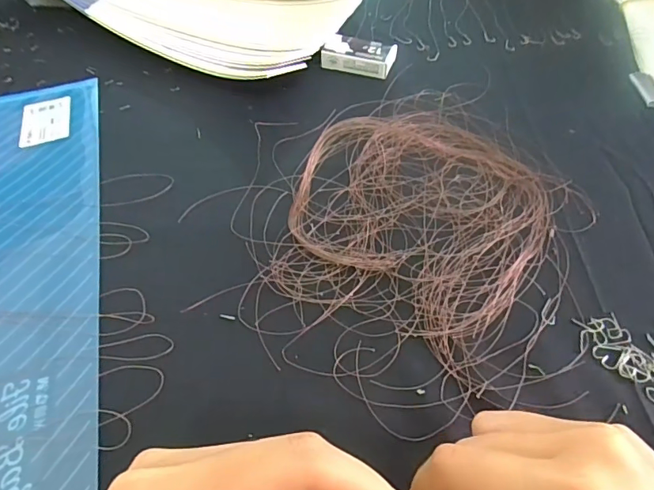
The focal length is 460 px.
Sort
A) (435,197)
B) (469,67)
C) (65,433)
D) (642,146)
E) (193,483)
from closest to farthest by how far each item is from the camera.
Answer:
1. (193,483)
2. (65,433)
3. (435,197)
4. (642,146)
5. (469,67)

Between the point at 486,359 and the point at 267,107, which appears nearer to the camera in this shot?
the point at 486,359

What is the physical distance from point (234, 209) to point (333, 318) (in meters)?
0.099

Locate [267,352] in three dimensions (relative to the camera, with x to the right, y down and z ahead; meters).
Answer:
(-0.030, 0.054, 0.231)

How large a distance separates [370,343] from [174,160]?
0.189 metres

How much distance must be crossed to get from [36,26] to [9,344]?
334 millimetres

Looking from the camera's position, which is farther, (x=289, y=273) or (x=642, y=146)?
(x=642, y=146)

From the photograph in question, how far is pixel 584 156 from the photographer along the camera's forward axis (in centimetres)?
31.6

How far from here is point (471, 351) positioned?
0.227m

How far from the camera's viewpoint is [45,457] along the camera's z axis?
20.3cm

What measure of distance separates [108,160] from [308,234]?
0.506ft

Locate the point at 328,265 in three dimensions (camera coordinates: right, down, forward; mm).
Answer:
(1, 12, 261)

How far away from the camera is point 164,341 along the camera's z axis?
0.772 feet

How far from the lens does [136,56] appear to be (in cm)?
39.2

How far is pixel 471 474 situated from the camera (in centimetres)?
15.0

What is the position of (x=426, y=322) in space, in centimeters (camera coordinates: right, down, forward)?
(5.2, 4.1, 23.8)

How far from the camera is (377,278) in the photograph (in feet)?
0.836

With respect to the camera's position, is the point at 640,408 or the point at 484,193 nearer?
the point at 640,408

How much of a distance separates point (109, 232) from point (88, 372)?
9.0 cm

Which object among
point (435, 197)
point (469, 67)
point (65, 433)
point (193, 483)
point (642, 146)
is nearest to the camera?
point (193, 483)

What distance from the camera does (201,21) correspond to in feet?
1.303

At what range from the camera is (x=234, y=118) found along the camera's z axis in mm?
343

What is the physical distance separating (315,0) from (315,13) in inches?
0.65
